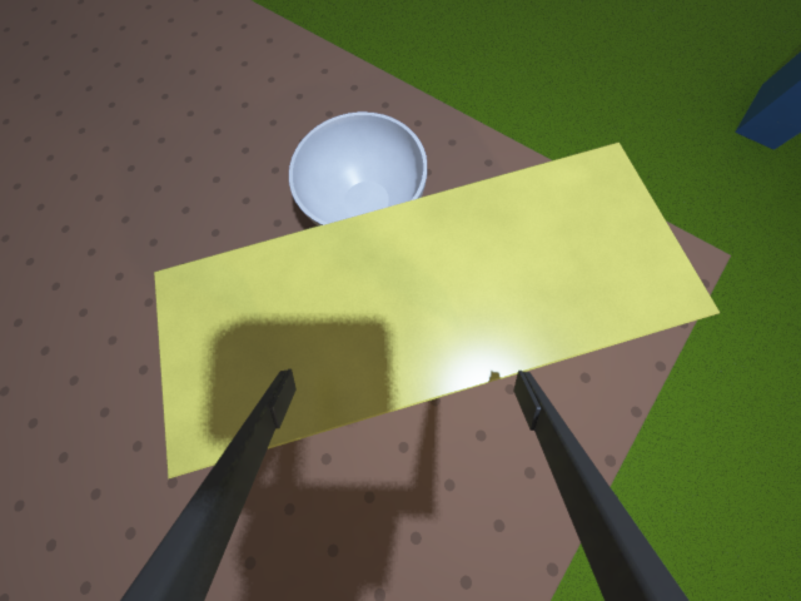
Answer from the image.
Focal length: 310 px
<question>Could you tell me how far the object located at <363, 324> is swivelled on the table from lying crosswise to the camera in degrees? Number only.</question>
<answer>16</answer>
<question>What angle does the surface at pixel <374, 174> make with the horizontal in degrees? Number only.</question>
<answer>30</answer>
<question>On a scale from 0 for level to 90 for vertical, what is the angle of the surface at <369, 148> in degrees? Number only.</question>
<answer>51</answer>
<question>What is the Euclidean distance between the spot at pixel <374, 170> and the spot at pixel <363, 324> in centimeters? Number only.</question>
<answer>18</answer>
